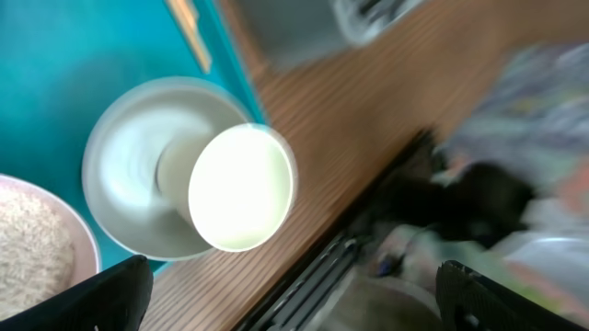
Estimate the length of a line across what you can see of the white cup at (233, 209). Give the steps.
Actual size ≈ 7.0 cm
Endpoints: (218, 135), (242, 250)
Size in the image = √((242 - 218)² + (250 - 135)²) = 117 px
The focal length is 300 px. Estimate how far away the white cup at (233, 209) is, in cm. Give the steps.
Distance from the camera = focal length · actual size / size in the image = 300 · 7.0 / 117 = 17.9 cm
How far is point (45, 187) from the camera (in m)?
0.19
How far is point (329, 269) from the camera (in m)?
0.35
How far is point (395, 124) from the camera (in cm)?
43.2
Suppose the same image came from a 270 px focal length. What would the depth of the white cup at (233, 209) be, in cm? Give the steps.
Distance from the camera = focal length · actual size / size in the image = 270 · 7.0 / 117 = 16.2 cm
